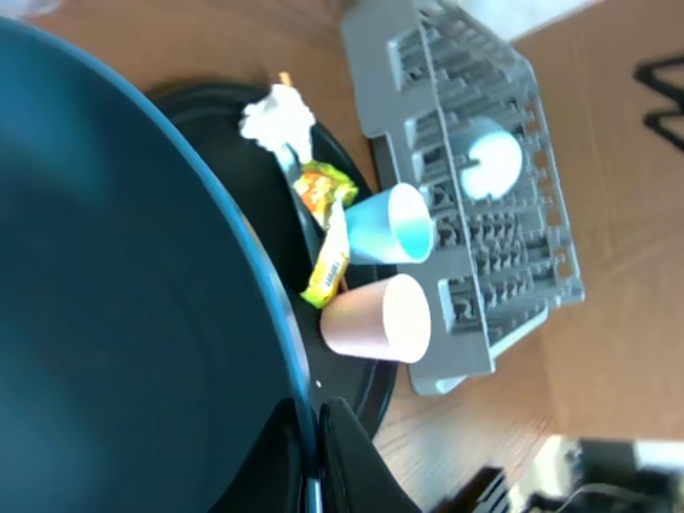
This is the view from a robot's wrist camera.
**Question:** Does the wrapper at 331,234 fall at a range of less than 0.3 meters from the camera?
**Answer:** no

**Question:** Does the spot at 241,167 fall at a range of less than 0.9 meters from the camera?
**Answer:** yes

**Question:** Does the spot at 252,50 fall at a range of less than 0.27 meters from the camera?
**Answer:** no

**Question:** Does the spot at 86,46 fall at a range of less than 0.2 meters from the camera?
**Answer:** no

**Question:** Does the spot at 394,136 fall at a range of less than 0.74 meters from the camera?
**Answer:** yes

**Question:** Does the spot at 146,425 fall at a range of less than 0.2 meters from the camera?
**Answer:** yes

